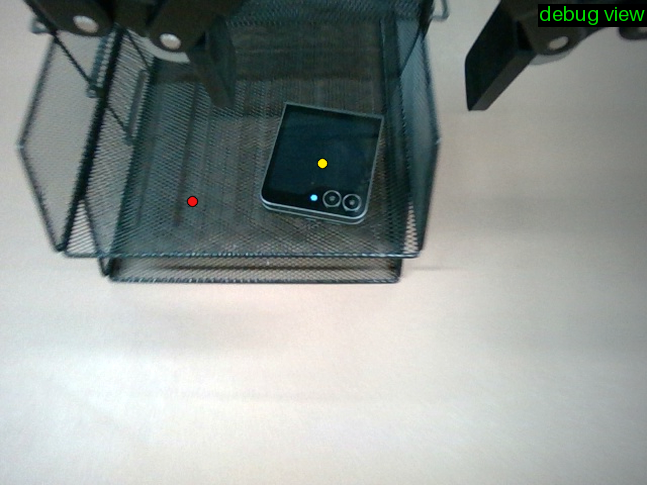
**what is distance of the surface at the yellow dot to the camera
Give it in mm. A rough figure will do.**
about 267 mm

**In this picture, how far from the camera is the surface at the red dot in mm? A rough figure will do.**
about 347 mm

